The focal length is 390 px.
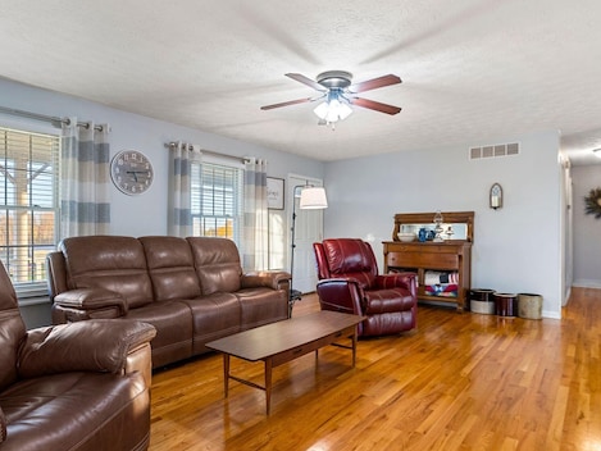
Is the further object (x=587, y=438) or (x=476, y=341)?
(x=476, y=341)

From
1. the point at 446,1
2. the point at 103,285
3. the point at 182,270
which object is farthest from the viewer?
the point at 182,270

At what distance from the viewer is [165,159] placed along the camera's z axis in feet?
15.0

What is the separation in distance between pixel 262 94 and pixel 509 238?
153 inches

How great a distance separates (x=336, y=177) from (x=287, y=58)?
440cm

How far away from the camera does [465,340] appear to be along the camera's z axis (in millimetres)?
4102

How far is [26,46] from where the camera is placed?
2599mm

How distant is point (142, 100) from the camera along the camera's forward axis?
149 inches

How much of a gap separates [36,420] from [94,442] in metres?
0.22

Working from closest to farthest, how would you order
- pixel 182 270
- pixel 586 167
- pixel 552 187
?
pixel 182 270 → pixel 552 187 → pixel 586 167

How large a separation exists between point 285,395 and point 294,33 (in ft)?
7.78

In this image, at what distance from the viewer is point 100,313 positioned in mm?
2721

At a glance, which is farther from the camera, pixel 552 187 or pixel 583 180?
pixel 583 180

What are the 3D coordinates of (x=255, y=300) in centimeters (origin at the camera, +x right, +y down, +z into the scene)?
(-45, 74, 387)

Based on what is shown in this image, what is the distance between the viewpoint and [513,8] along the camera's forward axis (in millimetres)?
2247

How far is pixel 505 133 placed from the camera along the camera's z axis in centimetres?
524

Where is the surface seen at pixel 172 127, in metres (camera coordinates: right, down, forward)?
(-1.54, -1.17, 4.63)

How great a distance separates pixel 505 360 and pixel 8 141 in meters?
4.71

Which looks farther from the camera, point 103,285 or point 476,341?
point 476,341

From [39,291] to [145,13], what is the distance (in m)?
2.66

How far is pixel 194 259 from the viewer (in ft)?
13.3

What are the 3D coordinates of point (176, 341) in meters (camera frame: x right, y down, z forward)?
(-1.01, 0.93, 3.13)

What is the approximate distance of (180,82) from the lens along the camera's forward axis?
10.9 feet
